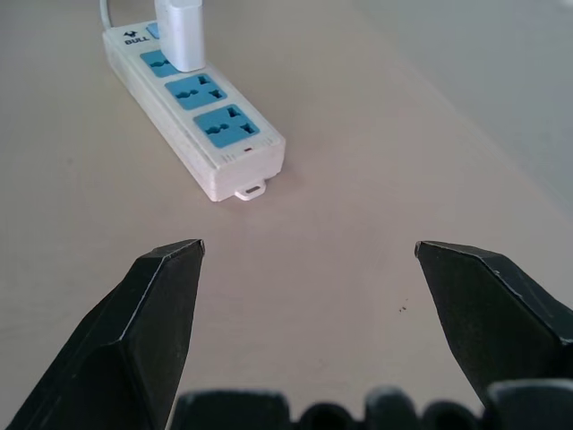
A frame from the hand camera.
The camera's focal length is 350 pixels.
For this image, determine the depth of the power strip at (224, 141). A rough figure will do. -> 9 inches.
